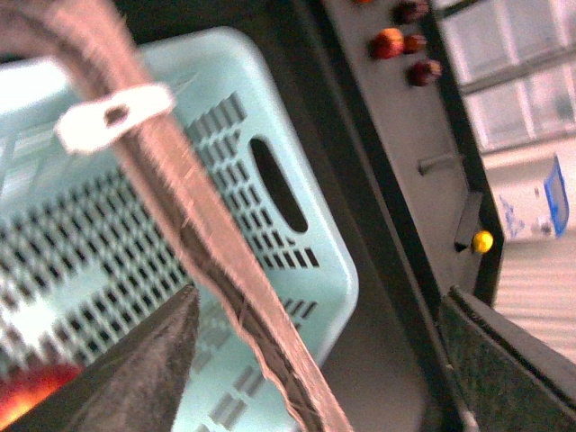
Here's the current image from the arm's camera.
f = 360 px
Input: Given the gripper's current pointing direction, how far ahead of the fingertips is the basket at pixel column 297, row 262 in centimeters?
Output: ~25.2 cm
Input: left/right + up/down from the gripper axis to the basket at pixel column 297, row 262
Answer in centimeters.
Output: 0.3 cm right, 17.5 cm down
